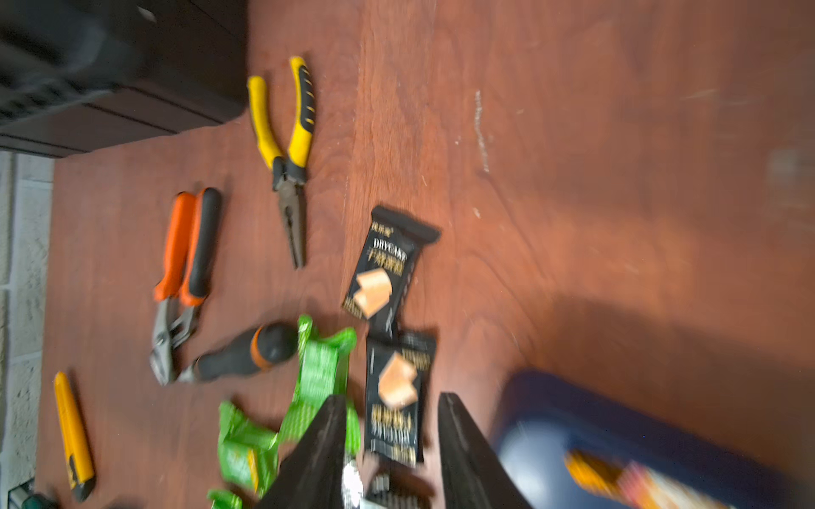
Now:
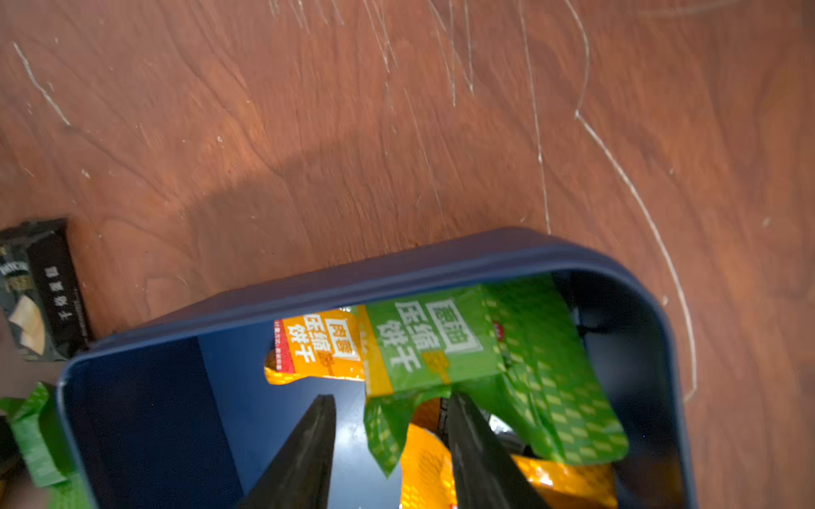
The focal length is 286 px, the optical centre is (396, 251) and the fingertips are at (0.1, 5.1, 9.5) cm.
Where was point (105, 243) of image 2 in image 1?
[457, 267]
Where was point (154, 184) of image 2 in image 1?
[538, 259]
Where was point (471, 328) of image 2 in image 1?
out of view
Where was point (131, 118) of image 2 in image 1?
[551, 202]
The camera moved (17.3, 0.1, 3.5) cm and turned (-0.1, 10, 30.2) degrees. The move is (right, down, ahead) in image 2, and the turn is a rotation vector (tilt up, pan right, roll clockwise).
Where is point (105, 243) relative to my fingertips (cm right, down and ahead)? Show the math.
Match in image 1: (457, 267)
Lens distortion: small
With the camera's turn undone = (457, 267) rotated by (0.1, -10, -30.2) degrees = (408, 247)
Parallax in x = 408 - 105 = 303 px
Pixels from centre = 408 - 396 = 12 px
Depth = (focal length * move right - pixels from centre * move ahead) / parallax = (286 * 17.3 - 12 * 3.5) / 303 = (4947.8 - 42) / 303 = 4905.8 / 303 = 16.2 cm
Right of the camera = (x - centre x) * depth / focal length = (105 - 396) * 16.2 / 286 = -16.5 cm
Down from the camera = (y - centre y) * depth / focal length = (243 - 251) * 16.2 / 286 = -0.5 cm
From the fingertips = (right, down, depth) - fingertips = (-16.5, -0.5, 16.2) - (0.1, 5.1, 9.5) = (-16.6, -5.6, 6.7) cm
Would closing now pinch that exact spot? no
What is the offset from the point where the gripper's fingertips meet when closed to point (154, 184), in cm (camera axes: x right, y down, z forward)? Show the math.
Match in image 1: (538, 259)
Lens distortion: small
With the camera's turn undone = (538, 259) rotated by (0.1, -10, -30.2) degrees = (468, 203)
Parallax in x = 468 - 154 = 314 px
Pixels from centre = 468 - 396 = 72 px
Depth = (focal length * move right - pixels from centre * move ahead) / parallax = (286 * 17.3 - 72 * 3.5) / 314 = (4947.8 - 252) / 314 = 4695.8 / 314 = 15.0 cm
Right of the camera ~ -12.7 cm
Down from the camera ~ -3.3 cm
From the fingertips = (right, down, depth) - fingertips = (-12.7, -3.3, 15.0) - (0.1, 5.1, 9.5) = (-12.8, -8.4, 5.5) cm
Would closing now pinch that exact spot? no
